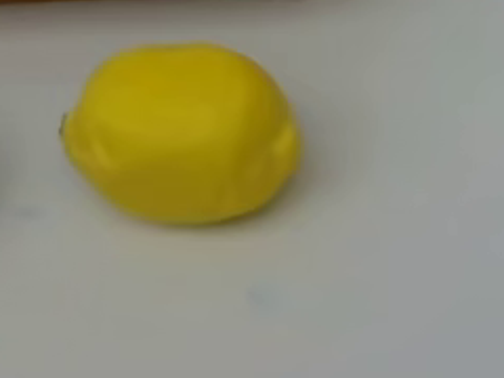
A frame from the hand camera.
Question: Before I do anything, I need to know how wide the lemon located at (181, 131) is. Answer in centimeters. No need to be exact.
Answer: The lemon located at (181, 131): about 8 cm.

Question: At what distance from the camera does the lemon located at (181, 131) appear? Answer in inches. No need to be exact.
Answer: Somewhere near 17 in.

